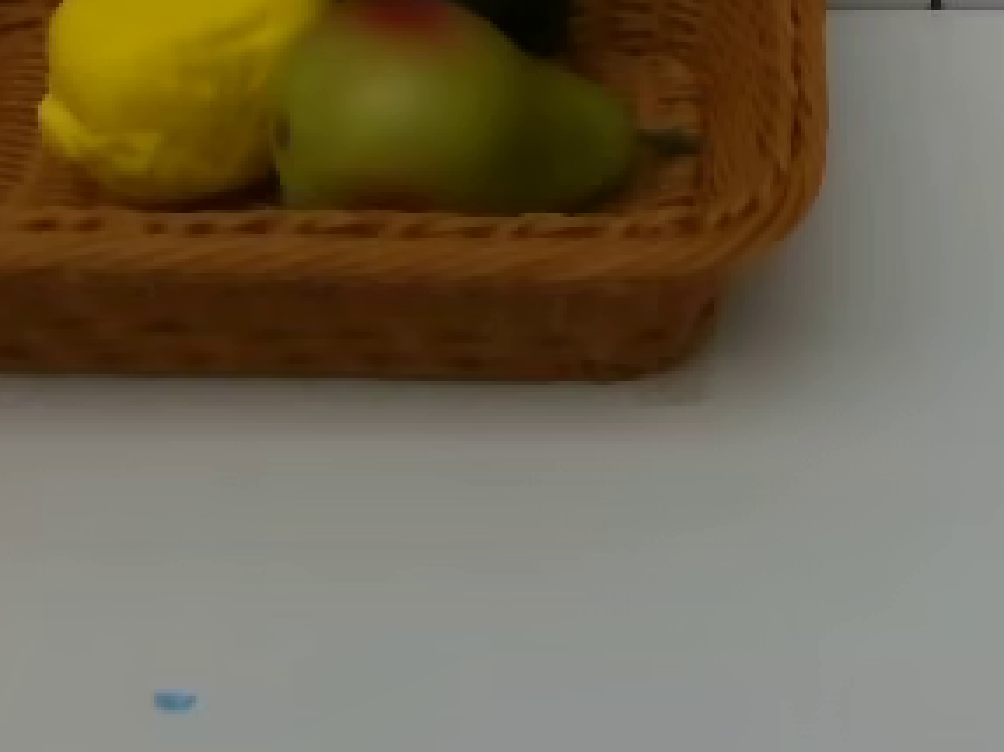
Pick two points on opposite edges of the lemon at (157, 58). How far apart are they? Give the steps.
Actual span ≈ 5.9 cm
Opposite edges: (50, 19), (273, 102)
Apparent span = √((273 - 50)² + (102 - 19)²) = 238 px
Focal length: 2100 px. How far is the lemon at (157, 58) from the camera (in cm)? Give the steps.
Depth = focal length · actual span / apparent span = 2100 · 5.9 / 238 = 52.1 cm
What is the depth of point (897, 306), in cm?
57.4
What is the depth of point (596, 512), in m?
0.520
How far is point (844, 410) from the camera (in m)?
0.545
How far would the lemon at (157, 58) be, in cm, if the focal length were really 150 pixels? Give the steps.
Depth = focal length · actual span / apparent span = 150 · 5.9 / 238 = 3.7 cm
